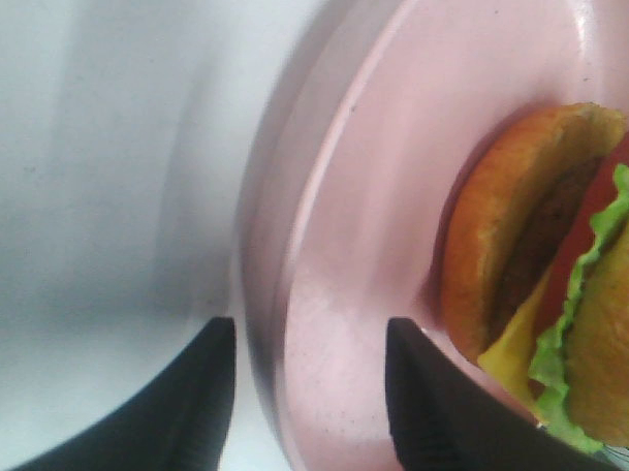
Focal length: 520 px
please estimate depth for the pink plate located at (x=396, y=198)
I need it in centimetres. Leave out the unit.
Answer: 16.3
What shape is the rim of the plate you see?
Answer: The rim is curved and rounded.
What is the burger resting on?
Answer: The burger is on the pink plate.
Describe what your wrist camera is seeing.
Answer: A pink plate holding a burger with a patty, cheese, lettuce and something red sits on a pale surface, with the two dark tips of my gripper at the bottom of the view.
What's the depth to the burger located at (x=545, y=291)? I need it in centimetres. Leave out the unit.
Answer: 14.9
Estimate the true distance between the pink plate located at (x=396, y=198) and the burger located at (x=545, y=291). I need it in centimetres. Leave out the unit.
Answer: 5.1
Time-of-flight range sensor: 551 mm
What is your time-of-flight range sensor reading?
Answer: 551 mm
